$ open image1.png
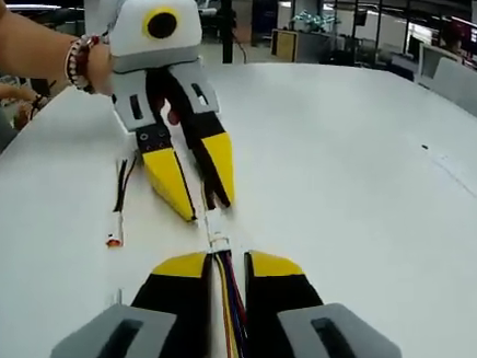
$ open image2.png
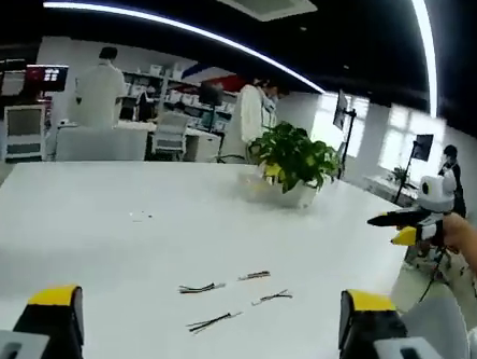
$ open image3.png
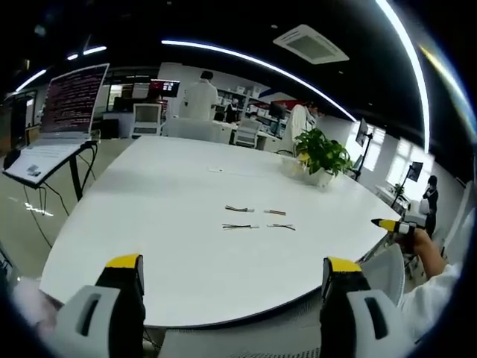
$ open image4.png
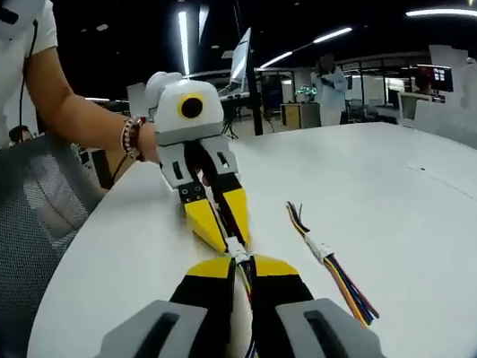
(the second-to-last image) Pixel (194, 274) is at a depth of 9.6 inches.
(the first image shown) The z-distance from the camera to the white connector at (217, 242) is 5.3 inches.
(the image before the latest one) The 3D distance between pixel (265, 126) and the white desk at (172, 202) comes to 200.7 inches.
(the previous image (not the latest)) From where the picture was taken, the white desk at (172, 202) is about 16.5 inches away.
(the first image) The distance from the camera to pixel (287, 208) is 6.5 inches.
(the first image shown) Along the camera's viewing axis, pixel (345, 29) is 167.3 inches out.
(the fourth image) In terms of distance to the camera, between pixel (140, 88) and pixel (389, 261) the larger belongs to pixel (140, 88).
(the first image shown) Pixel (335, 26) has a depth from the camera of 166.9 inches.
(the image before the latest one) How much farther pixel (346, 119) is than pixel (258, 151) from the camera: 138.7 inches.
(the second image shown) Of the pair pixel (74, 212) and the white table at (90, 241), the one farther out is pixel (74, 212).
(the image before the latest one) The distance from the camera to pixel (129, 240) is 10.1 inches.
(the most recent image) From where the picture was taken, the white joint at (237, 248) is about 5.5 inches away.
